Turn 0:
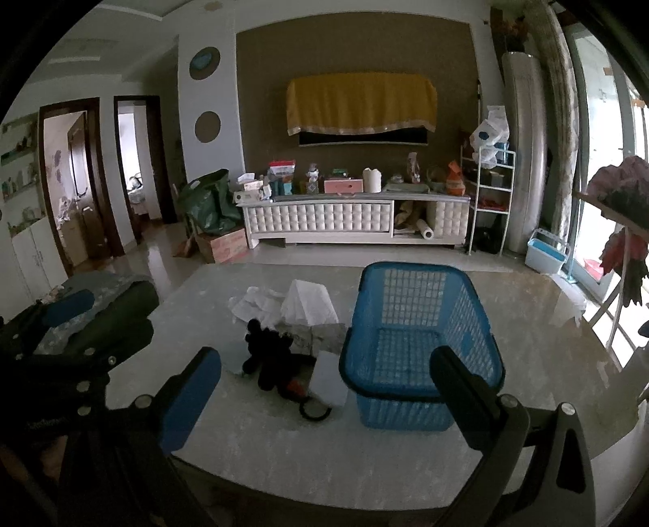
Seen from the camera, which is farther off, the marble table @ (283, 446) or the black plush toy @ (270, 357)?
black plush toy
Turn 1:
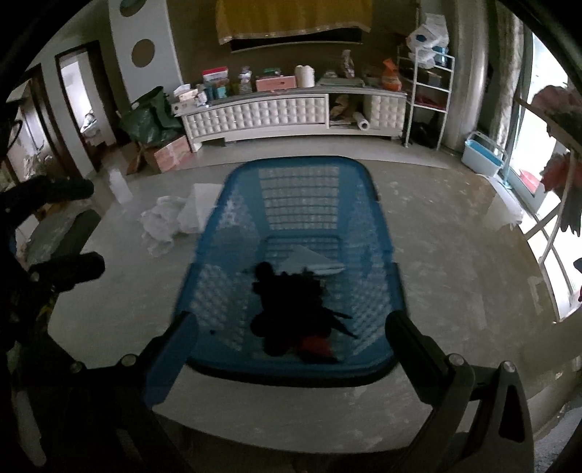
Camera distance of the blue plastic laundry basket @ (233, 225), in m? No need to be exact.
0.27
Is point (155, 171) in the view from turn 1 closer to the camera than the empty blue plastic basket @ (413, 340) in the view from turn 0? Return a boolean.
False
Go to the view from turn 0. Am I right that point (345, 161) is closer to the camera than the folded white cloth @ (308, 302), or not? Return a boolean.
False
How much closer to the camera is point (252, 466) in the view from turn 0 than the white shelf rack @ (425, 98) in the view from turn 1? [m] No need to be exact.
0.95
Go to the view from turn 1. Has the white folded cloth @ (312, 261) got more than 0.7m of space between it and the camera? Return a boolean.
False
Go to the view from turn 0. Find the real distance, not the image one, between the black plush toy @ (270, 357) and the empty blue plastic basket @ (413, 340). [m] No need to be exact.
0.23
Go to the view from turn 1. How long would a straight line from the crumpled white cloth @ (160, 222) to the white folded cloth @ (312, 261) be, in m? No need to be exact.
0.35
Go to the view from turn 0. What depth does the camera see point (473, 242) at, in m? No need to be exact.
1.63
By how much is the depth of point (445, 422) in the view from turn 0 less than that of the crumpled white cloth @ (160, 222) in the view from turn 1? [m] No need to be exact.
0.21
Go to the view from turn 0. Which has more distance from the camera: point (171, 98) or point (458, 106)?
point (171, 98)
